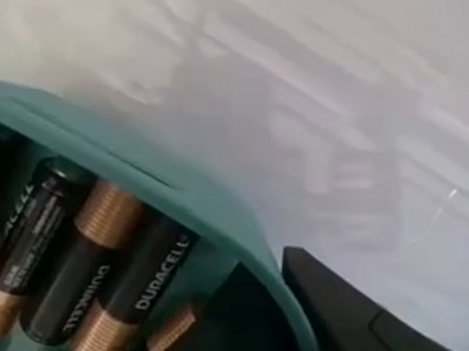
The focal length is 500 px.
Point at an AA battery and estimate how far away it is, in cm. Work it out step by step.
Position in the image: (68, 287)
Endpoints: (60, 254), (105, 281)
Apparent span = √((105 - 60)² + (281 - 254)²) = 52 px
Physical span ≈ 1.3 cm
Distance from the camera = focal length × physical span / apparent span = 500 × 1.3 / 52 = 12.5 cm
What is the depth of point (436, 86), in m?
0.143
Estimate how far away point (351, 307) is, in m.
0.075
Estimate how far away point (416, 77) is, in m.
0.143
